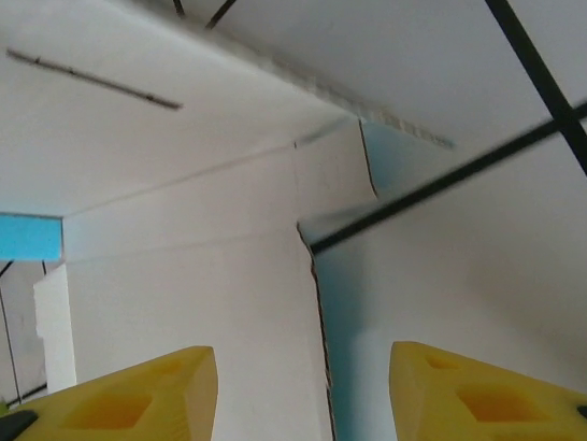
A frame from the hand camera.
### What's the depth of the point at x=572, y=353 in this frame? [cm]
9.5 centimeters.

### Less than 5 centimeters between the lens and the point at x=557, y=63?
No.

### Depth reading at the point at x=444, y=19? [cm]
10.9 centimeters.

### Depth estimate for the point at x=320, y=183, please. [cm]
13.7 centimeters.

